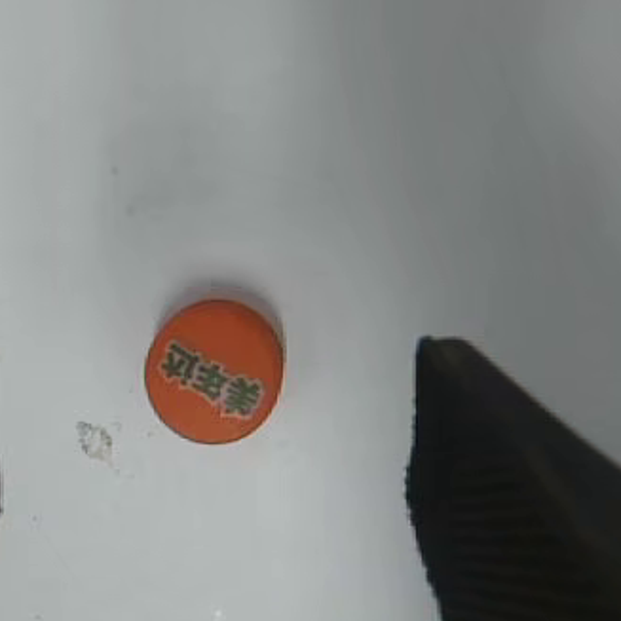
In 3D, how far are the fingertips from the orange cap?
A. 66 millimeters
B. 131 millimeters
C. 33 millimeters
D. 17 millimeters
A.
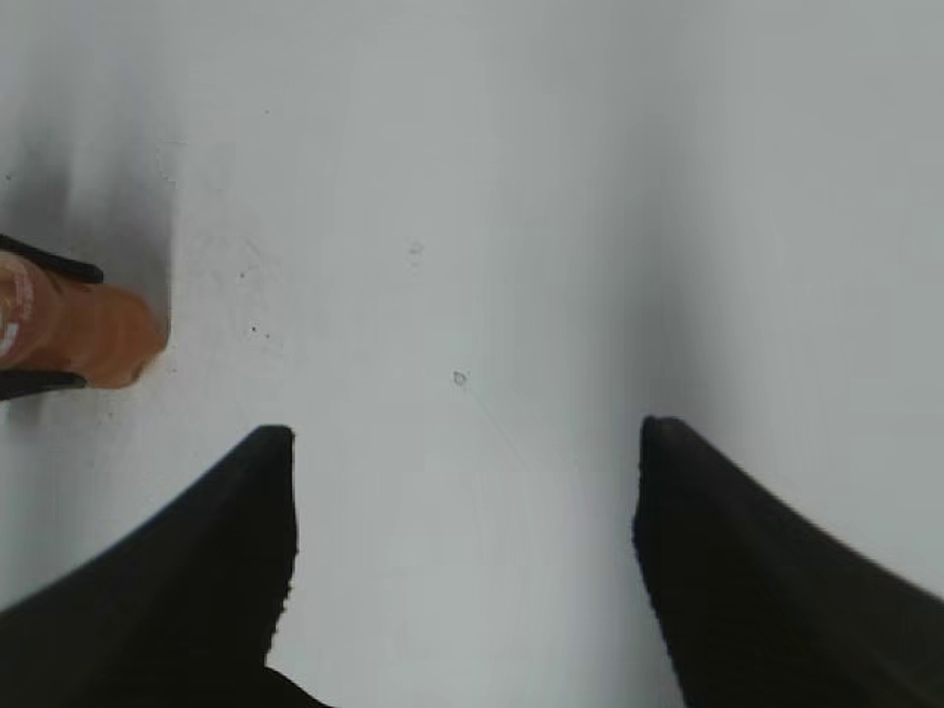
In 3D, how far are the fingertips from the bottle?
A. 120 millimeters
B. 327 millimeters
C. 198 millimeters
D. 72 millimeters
B.
